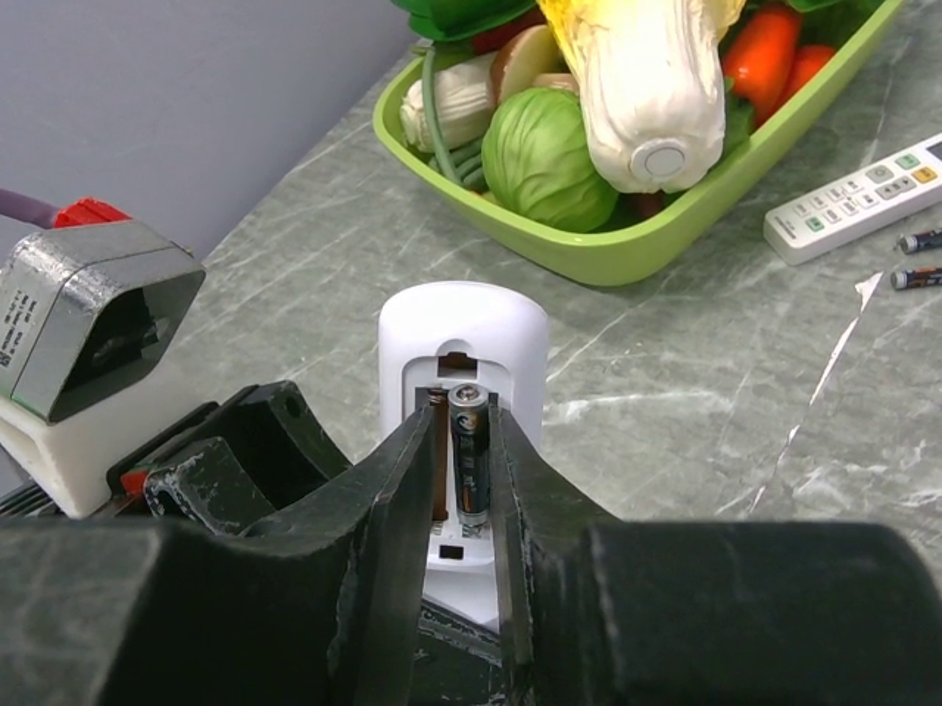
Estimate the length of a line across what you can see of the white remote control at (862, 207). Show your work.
True span ≈ 3.9 cm
Edge pixels: (848, 175), (874, 232)
Span in the image = √((874 - 848)² + (232 - 175)²) = 63 px
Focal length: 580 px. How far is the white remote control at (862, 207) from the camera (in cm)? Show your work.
Distance from the camera = focal length × true span / span in the image = 580 × 3.9 / 63 = 35.9 cm
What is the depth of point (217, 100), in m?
0.540
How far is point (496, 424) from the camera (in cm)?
13.6
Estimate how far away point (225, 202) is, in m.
0.585
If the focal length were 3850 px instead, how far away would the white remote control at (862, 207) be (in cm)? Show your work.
Distance from the camera = focal length × true span / span in the image = 3850 × 3.9 / 63 = 238.3 cm
